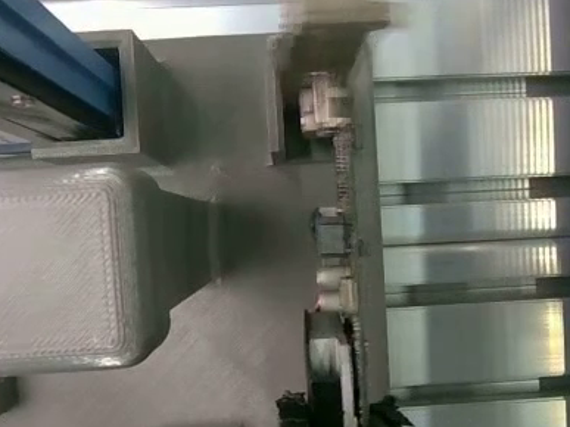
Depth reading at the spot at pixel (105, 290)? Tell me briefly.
Looks like 7.7 centimetres.
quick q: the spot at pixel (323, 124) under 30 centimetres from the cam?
yes
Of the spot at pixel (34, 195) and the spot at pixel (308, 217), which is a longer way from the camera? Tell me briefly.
the spot at pixel (308, 217)
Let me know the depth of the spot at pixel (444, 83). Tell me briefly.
Around 22.5 centimetres.
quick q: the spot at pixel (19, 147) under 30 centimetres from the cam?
yes
